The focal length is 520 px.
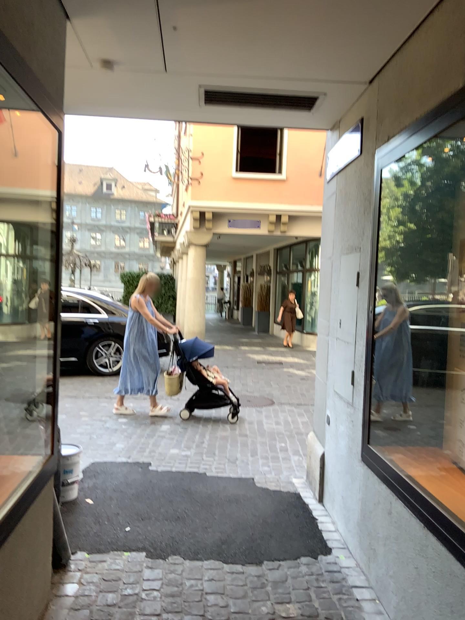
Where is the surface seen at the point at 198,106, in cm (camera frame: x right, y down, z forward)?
(-23, -132, 338)

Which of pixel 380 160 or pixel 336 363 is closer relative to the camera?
pixel 380 160

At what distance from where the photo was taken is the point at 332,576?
104 inches

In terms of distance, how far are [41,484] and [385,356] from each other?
1791mm

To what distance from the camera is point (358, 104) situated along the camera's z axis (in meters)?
3.06

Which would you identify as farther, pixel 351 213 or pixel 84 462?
pixel 84 462

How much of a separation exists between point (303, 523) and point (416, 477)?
1.18m

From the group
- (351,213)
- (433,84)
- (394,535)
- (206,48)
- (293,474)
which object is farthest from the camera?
(293,474)

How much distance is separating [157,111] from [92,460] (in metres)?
2.83

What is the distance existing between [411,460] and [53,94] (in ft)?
7.60

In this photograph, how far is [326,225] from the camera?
3.56m

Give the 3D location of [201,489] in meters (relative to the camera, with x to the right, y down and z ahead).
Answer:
(-0.23, 1.30, 3.72)

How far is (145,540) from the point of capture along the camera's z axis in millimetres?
2938

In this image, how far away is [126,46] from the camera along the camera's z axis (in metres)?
2.47

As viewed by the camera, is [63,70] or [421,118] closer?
[421,118]

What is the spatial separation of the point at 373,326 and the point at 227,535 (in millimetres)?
1485

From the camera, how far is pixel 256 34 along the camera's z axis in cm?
231

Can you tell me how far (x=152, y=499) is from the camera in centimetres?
351

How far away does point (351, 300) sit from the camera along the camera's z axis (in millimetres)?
3107

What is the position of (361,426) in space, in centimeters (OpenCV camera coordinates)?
(70, 65, 284)

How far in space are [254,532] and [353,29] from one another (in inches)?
107

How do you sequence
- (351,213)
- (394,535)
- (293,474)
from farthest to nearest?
(293,474) > (351,213) > (394,535)

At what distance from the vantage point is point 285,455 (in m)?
4.69
